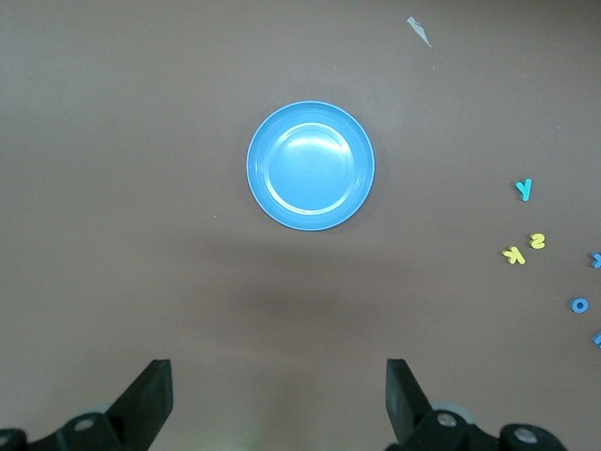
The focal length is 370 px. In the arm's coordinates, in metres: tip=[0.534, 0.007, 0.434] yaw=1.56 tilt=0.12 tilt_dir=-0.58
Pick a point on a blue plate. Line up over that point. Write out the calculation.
Blue plate: at (310, 163)
Where the gripper would land: (314, 217)
Offset right in the image ≈ -0.006 m
Offset up in the image ≈ 0.085 m
Image right, in the arm's axes = (cos(yaw), sin(yaw)) = (cos(1.56), sin(1.56)) = (0.011, 1.000)
Image up, in the arm's axes = (-sin(yaw), cos(yaw)) = (-1.000, 0.011)
Move = offset right · image right + offset up · image up = -0.006 · (0.011, 1.000) + 0.085 · (-1.000, 0.011) = (-0.085, -0.005) m
Target = tip + move = (0.534, 0.007) + (-0.085, -0.005) = (0.449, 0.002) m
Distance to move = √((-0.085)² + (-0.005)²) = 0.085 m
Lined up to begin with (within 0.02 m)? 0.085 ≥ 0.02, so no
